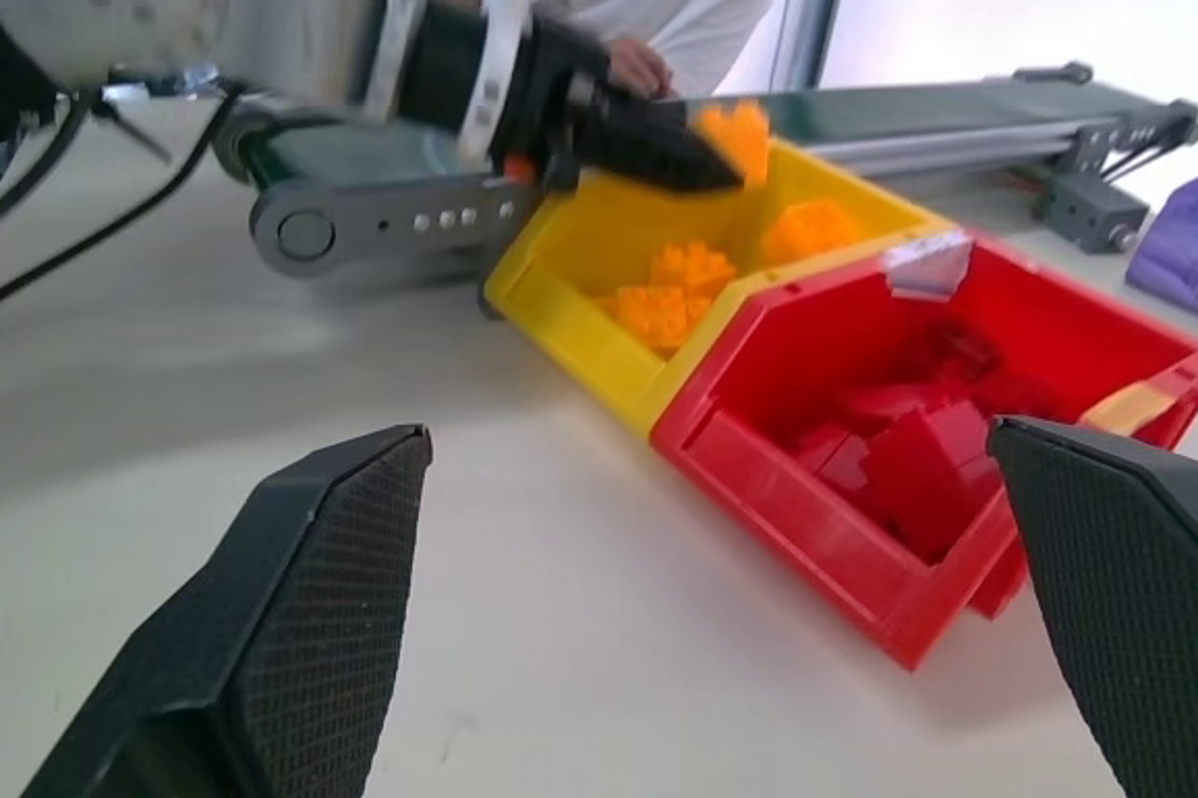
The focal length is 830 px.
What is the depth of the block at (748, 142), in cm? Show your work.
Real size ≈ 3.8 cm
Opposite edges: (719, 106), (768, 168)
Apparent size = √((768 − 719)² + (168 − 106)²) = 79 px
Depth = focal length × real size ÷ apparent size = 830 × 3.8 ÷ 79 = 39.9 cm
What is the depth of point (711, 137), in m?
0.377
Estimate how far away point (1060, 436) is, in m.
0.089
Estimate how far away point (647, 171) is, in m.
0.352
